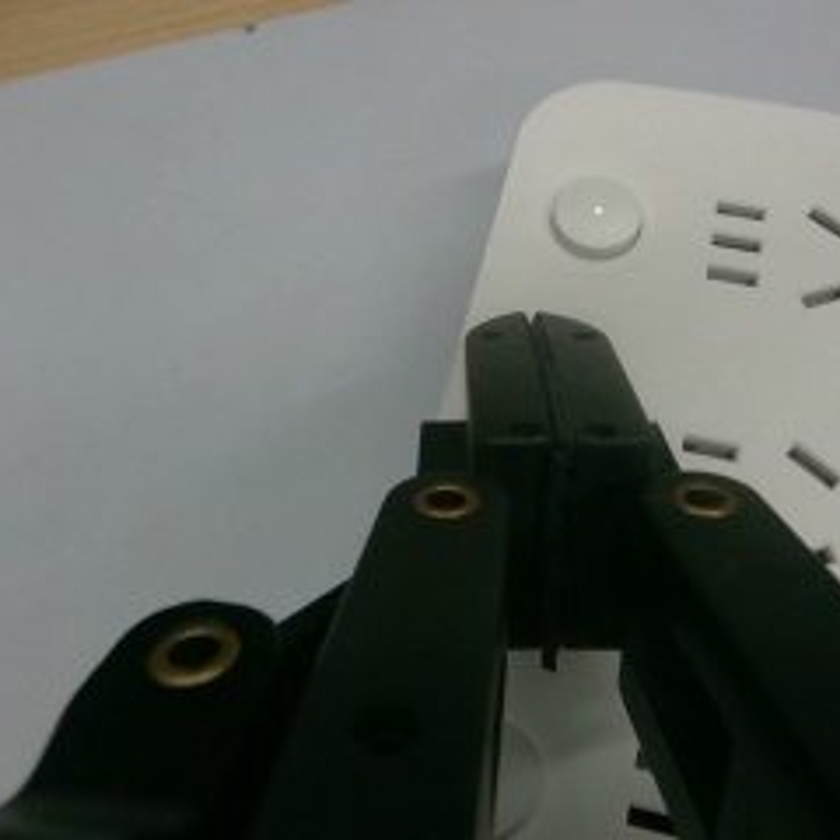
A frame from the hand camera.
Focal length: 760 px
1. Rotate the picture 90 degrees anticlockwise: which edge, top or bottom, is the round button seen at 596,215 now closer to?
top
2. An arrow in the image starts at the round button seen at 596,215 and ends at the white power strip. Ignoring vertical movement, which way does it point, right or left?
right
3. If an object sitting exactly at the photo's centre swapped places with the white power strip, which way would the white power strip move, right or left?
left
